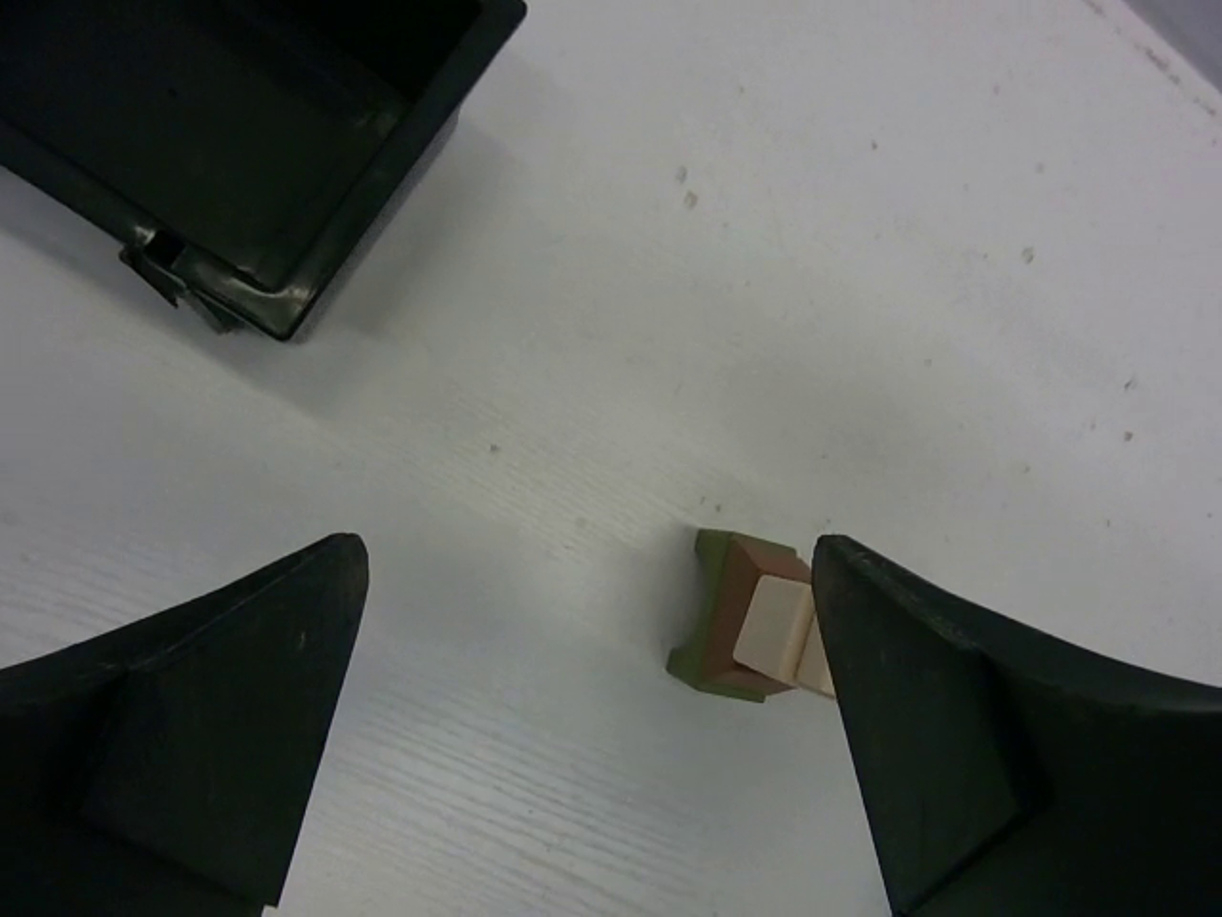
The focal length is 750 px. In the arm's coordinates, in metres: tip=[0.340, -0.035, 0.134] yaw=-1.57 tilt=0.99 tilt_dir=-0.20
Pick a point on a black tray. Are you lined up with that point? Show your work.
Black tray: at (235, 138)
Going straight down, the gripper lands at: (489, 569)
Gap right in the image ≈ -0.093 m
Gap up in the image ≈ 0.148 m
Image right, in the arm's axes = (cos(yaw), sin(yaw)) = (cos(-1.57), sin(-1.57)) = (0.001, -1.000)
Image up, in the arm's axes = (-sin(yaw), cos(yaw)) = (1.000, 0.001)
Move = gap right * image right + gap up * image up = -0.093 * (0.001, -1.000) + 0.148 * (1.000, 0.001) = (0.148, 0.093) m
Goal = tip + move = (0.340, -0.035) + (0.148, 0.093) = (0.488, 0.058) m
Distance to move = sqrt(0.148^2 + 0.093^2) = 0.175 m
Lined up (within 0.02 m)? 0.175 >= 0.02, so no
